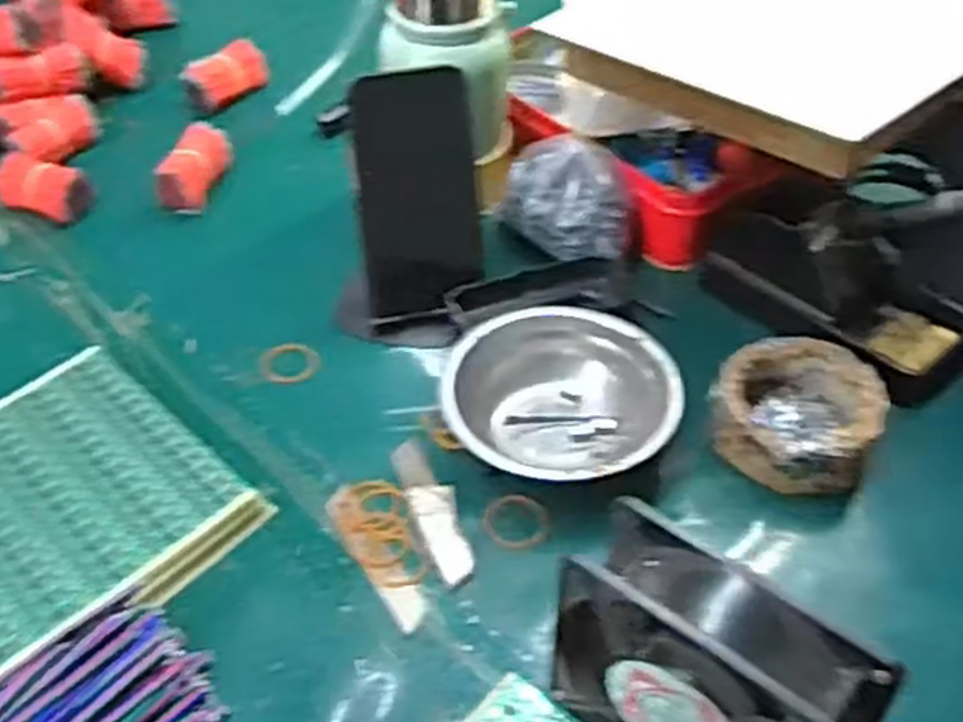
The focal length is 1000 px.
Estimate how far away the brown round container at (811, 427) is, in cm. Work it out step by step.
Edges: (710, 413), (889, 413)
Real size ≈ 9.8 cm
Apparent size = 889 - 710 = 179 px
Depth = focal length * real size / apparent size = 1000 * 9.8 / 179 = 54.7 cm
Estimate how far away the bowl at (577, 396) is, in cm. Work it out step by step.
Edges: (438, 397), (686, 397)
Real size ≈ 13.8 cm
Apparent size = 686 - 438 = 248 px
Depth = focal length * real size / apparent size = 1000 * 13.8 / 248 = 55.6 cm
